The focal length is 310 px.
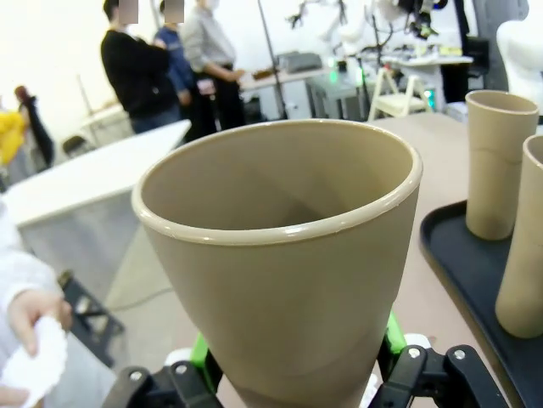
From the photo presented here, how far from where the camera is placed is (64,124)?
286.9cm

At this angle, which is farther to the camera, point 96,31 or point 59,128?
point 59,128

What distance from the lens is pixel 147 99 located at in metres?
1.504

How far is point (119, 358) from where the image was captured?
1239 mm

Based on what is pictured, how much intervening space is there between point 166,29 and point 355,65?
148.3cm

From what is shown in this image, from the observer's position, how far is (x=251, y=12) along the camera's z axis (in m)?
2.421

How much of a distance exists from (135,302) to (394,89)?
1.986 metres

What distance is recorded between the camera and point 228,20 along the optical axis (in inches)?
96.91

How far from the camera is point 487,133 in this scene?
0.240 metres

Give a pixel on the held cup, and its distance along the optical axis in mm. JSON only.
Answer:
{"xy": [280, 256], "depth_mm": 55}

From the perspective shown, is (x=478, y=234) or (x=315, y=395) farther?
(x=478, y=234)

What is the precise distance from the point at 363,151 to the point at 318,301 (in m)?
0.061

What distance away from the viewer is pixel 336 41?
7.587 ft

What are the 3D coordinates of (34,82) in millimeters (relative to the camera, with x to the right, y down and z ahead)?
(-2685, -1425, 2559)

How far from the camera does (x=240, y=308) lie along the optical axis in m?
0.064

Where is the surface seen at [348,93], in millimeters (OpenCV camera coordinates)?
(493, -743, 1862)

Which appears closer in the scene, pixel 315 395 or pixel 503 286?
pixel 315 395

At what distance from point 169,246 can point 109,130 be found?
326.4 cm
